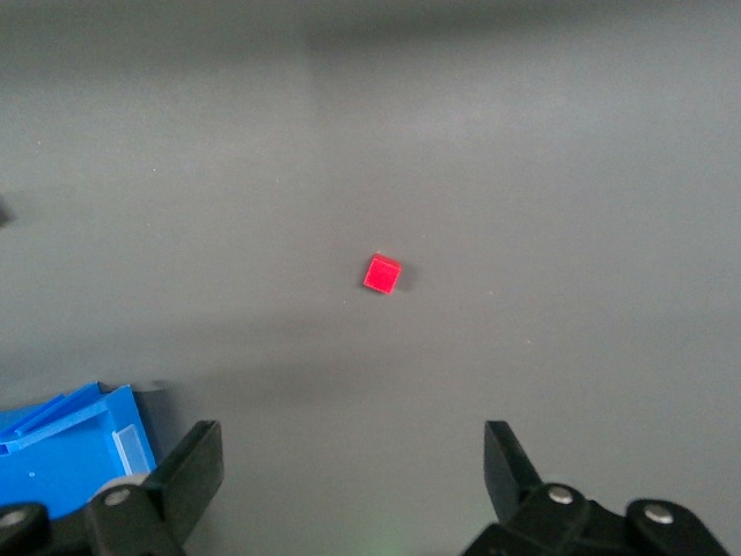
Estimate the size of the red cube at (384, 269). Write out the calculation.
Physical span ~ 4.3 cm
Edges: (375, 290), (389, 258)
Apparent span = sqrt((389 - 375)**2 + (290 - 258)**2) = 35 px
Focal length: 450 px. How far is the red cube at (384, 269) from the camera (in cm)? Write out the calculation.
Distance from the camera = focal length * physical span / apparent span = 450 * 4.3 / 35 = 55.3 cm
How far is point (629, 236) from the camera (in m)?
0.560
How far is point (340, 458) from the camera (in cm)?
63.8
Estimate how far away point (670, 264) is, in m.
0.566
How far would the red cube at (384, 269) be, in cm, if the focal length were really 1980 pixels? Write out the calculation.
Distance from the camera = focal length * physical span / apparent span = 1980 * 4.3 / 35 = 243.3 cm
